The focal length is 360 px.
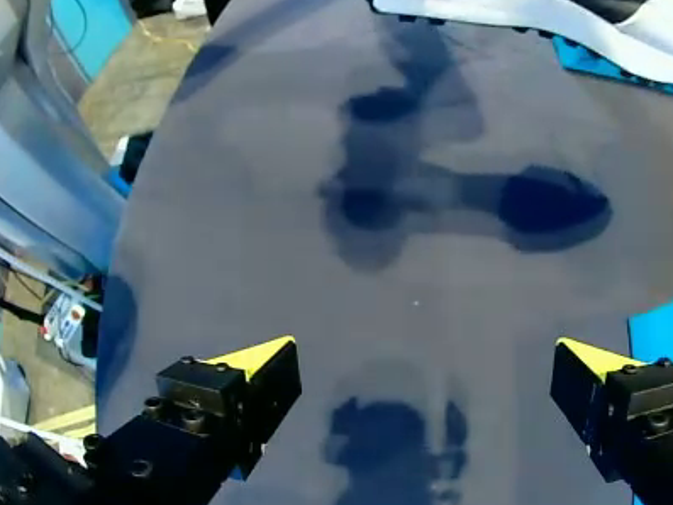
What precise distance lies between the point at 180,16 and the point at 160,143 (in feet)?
7.078

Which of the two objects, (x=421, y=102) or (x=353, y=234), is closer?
(x=353, y=234)

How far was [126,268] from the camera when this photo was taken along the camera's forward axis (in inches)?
16.32

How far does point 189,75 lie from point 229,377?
598 mm

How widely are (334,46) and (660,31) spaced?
18.82 inches

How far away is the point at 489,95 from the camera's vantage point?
16.73 inches

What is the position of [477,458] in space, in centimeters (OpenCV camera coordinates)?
(12.1, 20.5, 28.6)

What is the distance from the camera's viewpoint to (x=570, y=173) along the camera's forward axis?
0.367 m

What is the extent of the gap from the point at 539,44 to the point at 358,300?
0.512 meters

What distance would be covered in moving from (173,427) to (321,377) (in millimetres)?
283

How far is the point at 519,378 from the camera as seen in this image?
305mm

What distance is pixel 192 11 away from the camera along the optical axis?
71.72 inches

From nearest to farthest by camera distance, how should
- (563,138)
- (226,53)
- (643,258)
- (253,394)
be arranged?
(253,394) < (643,258) < (563,138) < (226,53)

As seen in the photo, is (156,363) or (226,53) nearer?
(156,363)

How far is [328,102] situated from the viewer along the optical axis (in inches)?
17.89

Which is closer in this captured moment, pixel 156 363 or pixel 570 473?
pixel 570 473

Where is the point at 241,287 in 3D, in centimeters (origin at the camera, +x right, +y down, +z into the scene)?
(-10.5, 3.9, 38.3)

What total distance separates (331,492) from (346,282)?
22.0cm

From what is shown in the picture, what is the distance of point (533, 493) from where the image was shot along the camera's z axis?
260 mm

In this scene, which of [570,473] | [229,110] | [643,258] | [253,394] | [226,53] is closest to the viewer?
[253,394]

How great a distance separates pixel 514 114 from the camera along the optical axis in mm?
409

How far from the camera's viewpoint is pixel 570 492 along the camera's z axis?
25.0 cm

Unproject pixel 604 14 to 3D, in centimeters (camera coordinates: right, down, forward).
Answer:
(13.7, -12.9, 11.9)
